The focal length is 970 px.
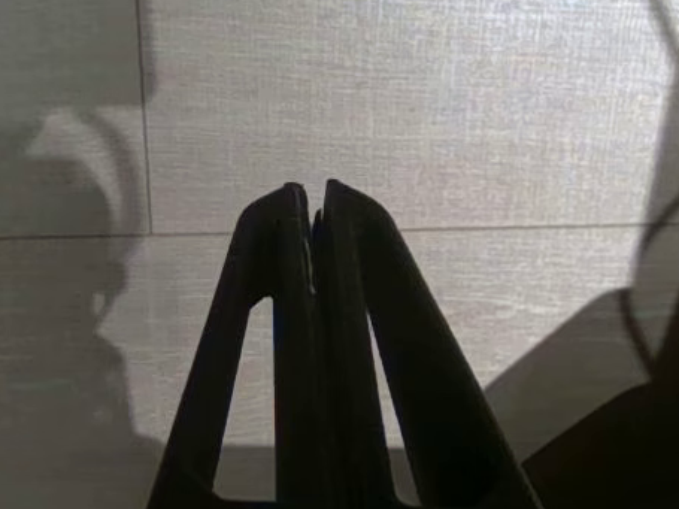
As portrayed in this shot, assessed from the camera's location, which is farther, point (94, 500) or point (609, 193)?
point (94, 500)

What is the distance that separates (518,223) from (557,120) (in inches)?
2.03

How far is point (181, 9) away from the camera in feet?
1.397

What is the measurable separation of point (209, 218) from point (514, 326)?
0.161 m

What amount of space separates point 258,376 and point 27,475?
140mm

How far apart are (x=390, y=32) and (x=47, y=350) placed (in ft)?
0.749

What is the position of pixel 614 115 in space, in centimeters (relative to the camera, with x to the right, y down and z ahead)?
(12.4, -6.4, 46.2)

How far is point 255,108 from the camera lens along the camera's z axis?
44.4 centimetres

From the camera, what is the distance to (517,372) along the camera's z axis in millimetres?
506

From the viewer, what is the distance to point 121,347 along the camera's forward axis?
1.577 ft

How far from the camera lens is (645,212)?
0.481m

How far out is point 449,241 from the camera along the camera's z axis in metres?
0.478

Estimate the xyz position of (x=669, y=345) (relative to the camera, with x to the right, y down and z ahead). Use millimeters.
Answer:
(163, 45, 508)

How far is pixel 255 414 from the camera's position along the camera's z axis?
1.620 feet

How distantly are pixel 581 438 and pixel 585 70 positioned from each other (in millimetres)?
192

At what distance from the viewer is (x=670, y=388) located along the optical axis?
518 mm

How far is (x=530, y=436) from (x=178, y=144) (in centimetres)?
23.8

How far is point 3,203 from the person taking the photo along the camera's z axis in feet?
1.475

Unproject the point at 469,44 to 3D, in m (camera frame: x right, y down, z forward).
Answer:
(0.056, -0.094, 0.444)
